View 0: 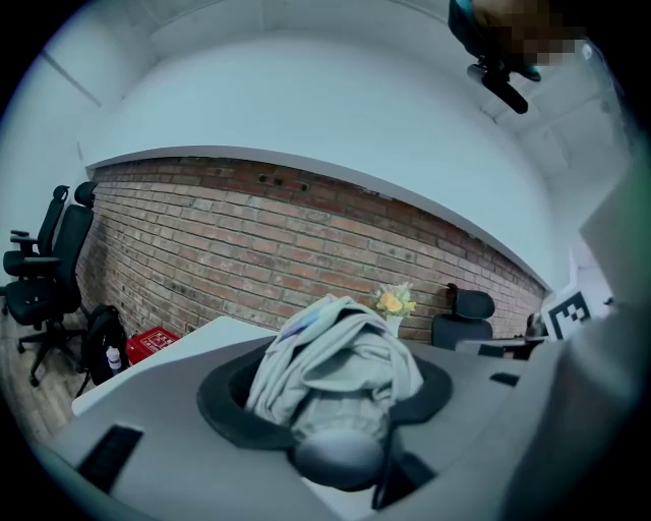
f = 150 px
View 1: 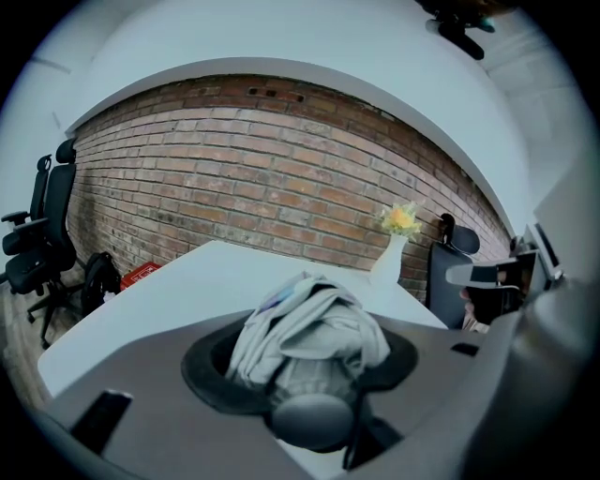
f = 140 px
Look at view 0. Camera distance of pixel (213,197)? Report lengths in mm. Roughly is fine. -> 598
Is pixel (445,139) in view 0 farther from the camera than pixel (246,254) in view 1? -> Yes.
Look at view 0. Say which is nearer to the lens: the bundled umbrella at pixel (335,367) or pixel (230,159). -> bundled umbrella at pixel (335,367)
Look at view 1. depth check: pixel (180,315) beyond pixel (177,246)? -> No.
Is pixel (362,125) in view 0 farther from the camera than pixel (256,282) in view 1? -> Yes.
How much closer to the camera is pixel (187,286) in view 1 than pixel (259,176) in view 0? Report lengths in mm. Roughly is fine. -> 367
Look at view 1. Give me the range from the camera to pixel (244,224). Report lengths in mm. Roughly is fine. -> 523
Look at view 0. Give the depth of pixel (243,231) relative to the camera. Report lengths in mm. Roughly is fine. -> 605
